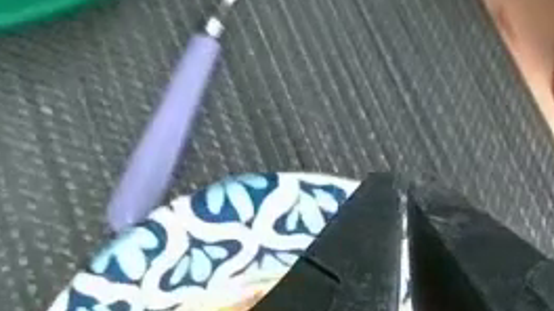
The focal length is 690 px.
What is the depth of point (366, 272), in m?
0.072
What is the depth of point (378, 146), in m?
0.290
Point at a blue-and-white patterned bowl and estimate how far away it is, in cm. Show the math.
Location: (221, 240)
Edges: (158, 208), (207, 294)
Size in the image = √((207 - 158)² + (294 - 208)²) = 99 px
Real size ≈ 3.3 cm
Depth = focal length · real size / size in the image = 690 · 3.3 / 99 = 23.0 cm
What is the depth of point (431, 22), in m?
0.322
